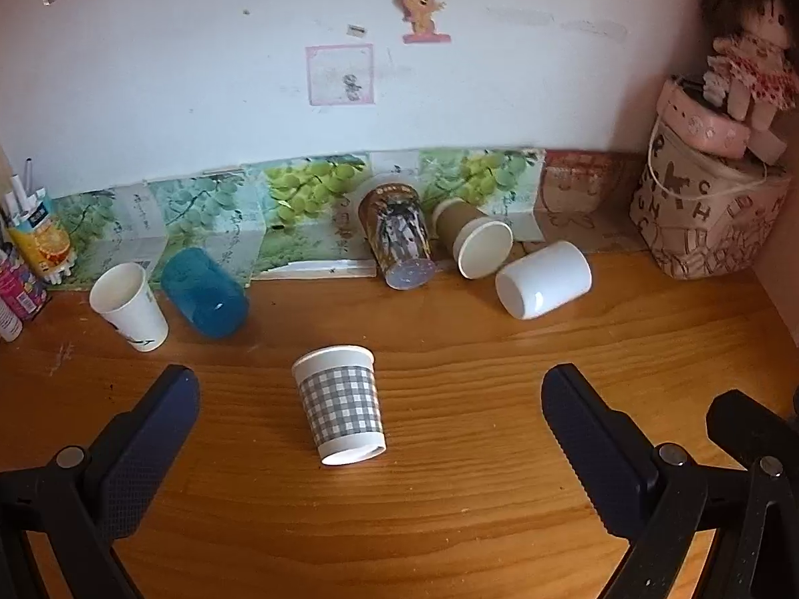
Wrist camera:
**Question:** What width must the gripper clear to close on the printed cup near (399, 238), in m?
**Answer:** 0.066

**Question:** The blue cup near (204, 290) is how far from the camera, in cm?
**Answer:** 41.4

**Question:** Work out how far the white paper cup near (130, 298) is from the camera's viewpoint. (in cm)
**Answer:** 40.3

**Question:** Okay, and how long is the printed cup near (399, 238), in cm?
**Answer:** 12.6

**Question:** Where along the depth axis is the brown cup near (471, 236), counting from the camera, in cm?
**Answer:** 43.0

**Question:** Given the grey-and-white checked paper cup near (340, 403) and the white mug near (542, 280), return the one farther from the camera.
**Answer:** white mug

